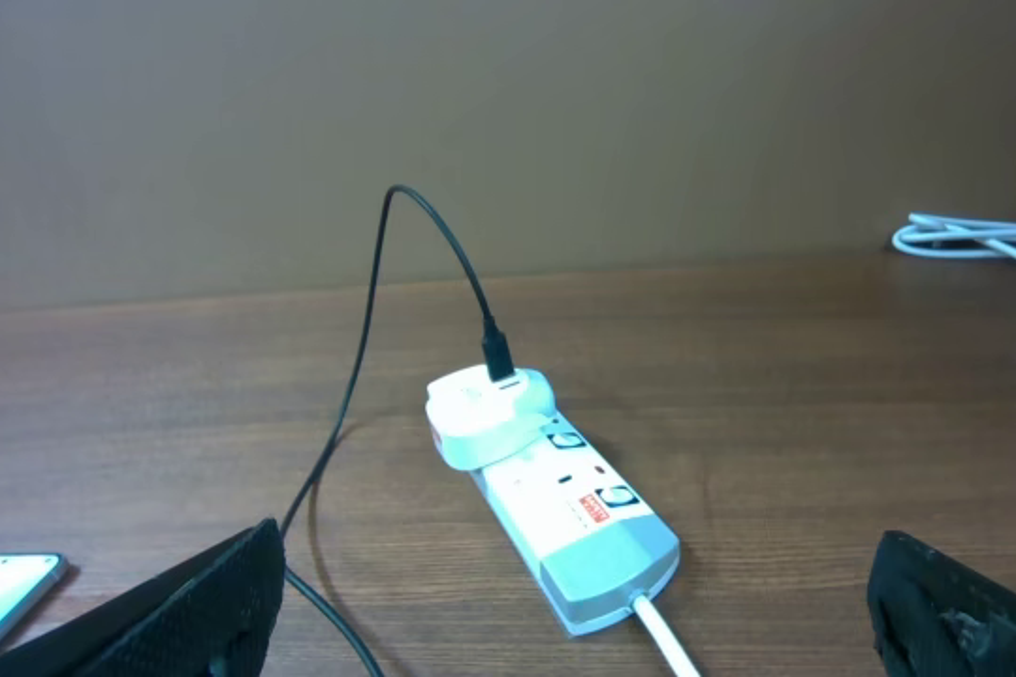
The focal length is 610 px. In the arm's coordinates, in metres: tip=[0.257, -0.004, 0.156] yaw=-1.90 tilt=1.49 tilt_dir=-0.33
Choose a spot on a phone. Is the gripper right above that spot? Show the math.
Phone: pixel (21, 576)
Going straight down, the gripper lands: below the image
Error right in the image ≈ -0.301 m
Error up in the image ≈ 0.147 m
Image right, in the arm's axes = (cos(yaw), sin(yaw)) = (cos(-1.90), sin(-1.90)) = (-0.323, -0.946)
Image up, in the arm's axes = (-sin(yaw), cos(yaw)) = (0.946, -0.323)
Move = error right * image right + error up * image up = -0.301 * (-0.323, -0.946) + 0.147 * (0.946, -0.323) = (0.236, 0.237) m
New position = tip + move = (0.257, -0.004) + (0.236, 0.237) = (0.493, 0.233) m
Length of the move = sqrt(0.236^2 + 0.237^2) = 0.334 m
Lined up (within 0.02 m)? 0.334 >= 0.02, so no
